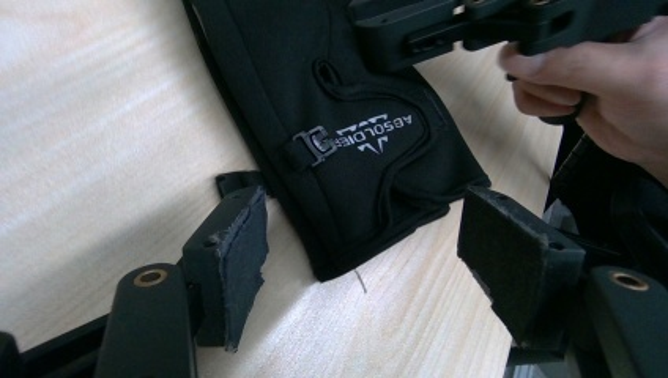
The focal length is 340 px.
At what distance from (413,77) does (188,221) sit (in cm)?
13.2

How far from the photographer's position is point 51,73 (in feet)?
0.35

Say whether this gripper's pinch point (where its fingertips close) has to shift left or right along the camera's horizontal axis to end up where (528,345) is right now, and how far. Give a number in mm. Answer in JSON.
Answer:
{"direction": "right", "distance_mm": 33}

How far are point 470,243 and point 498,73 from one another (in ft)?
0.77

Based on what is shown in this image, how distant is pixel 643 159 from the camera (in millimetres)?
188

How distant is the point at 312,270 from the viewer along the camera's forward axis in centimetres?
13.2

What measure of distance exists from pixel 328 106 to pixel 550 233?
0.10 metres

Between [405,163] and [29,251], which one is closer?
[29,251]

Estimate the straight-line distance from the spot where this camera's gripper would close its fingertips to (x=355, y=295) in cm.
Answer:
4.4

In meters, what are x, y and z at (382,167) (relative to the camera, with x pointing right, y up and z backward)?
(0.021, 0.009, -0.151)

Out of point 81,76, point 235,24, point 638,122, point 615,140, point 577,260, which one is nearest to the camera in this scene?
point 577,260

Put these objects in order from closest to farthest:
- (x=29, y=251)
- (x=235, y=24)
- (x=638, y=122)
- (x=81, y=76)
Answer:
(x=29, y=251)
(x=81, y=76)
(x=235, y=24)
(x=638, y=122)

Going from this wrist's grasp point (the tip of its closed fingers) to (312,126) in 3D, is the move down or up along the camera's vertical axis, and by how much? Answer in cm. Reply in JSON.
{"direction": "up", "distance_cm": 3.3}

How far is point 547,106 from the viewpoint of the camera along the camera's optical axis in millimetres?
190

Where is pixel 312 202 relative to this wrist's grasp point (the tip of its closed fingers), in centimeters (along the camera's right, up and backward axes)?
(-1.8, 0.2, -1.9)

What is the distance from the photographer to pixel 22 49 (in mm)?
106

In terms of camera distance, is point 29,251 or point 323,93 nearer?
point 29,251

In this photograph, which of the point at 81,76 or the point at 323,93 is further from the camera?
the point at 323,93

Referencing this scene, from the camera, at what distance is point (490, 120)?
0.24m

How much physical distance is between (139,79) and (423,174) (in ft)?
0.40

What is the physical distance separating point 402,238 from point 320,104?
67 mm

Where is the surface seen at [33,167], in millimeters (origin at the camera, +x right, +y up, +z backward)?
(-86, 6, -97)

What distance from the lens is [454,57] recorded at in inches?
9.75

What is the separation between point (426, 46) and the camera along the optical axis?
14.3 cm

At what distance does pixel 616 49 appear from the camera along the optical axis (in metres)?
0.15

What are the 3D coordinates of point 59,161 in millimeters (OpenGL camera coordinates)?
(-82, 8, -101)

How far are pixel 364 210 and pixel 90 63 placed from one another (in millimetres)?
111
